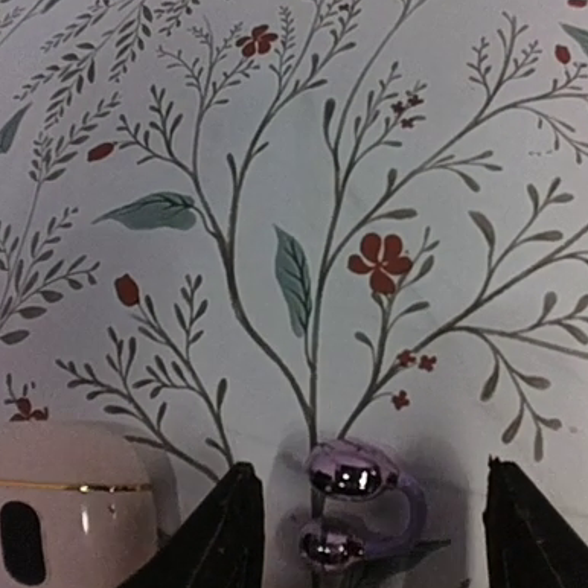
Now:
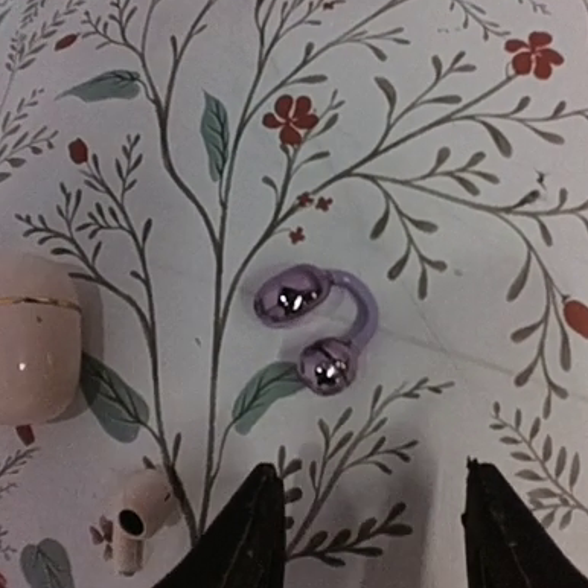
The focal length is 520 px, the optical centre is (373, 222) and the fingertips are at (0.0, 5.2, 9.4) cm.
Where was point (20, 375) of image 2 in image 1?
[93, 571]
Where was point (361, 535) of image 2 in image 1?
out of view
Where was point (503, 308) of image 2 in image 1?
out of view
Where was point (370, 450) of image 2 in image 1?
out of view
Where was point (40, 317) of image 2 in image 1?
[112, 507]
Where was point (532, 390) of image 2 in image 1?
out of view
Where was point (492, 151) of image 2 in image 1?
out of view
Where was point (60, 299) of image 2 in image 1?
[130, 482]
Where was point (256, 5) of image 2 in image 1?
[324, 119]
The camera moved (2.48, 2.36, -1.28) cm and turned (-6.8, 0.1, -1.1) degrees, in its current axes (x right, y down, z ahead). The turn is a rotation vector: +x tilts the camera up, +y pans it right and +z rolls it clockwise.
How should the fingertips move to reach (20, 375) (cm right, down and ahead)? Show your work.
Match in image 1: (93, 571)
Lens distortion: too large to triangulate
Estimated depth ≈ 10.0 cm
Right of the camera ≈ -8.3 cm
Down from the camera ≈ 3.6 cm
From the fingertips = (right, down, depth) − fingertips = (-8.3, 3.6, 10.0) − (0.0, 5.2, 9.4) = (-8.3, -1.6, 0.6) cm
Would the fingertips close on that exact spot? no
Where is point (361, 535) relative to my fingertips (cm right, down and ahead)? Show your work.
Match in image 1: out of view, so can't triangulate
Estimated depth ≈ 10.6 cm
Right of the camera ≈ -0.3 cm
Down from the camera ≈ 7.3 cm
From the fingertips = (right, down, depth) − fingertips = (-0.3, 7.3, 10.6) − (0.0, 5.2, 9.4) = (-0.3, 2.1, 1.2) cm
Would the fingertips close on that exact spot? no
